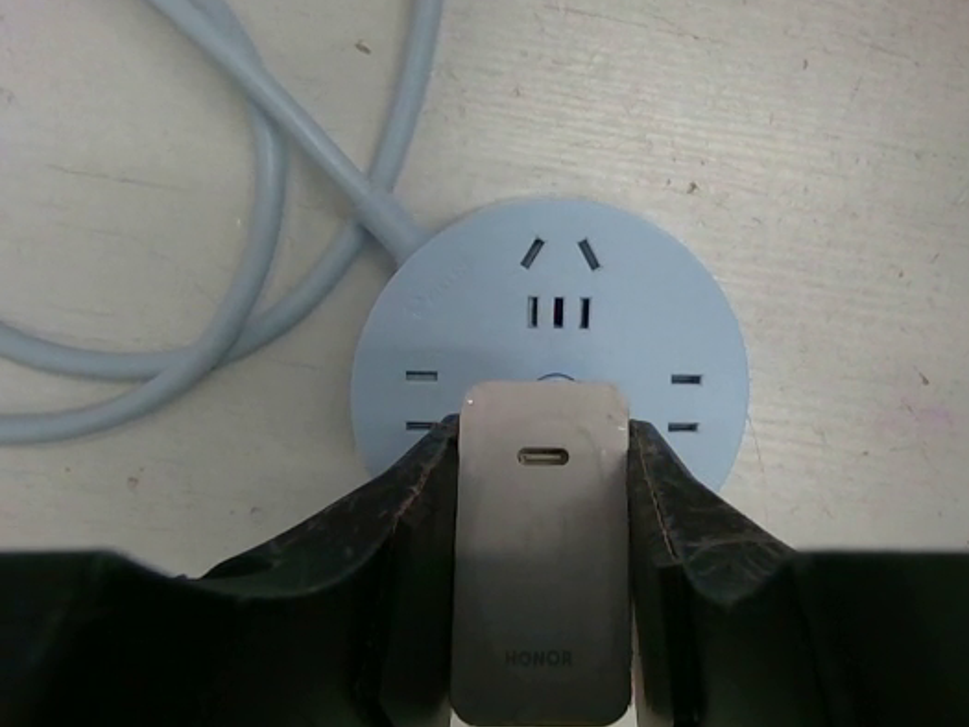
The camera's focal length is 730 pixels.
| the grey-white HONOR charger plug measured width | 1.1 inches |
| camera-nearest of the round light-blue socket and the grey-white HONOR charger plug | The grey-white HONOR charger plug |
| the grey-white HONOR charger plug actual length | 2.1 inches |
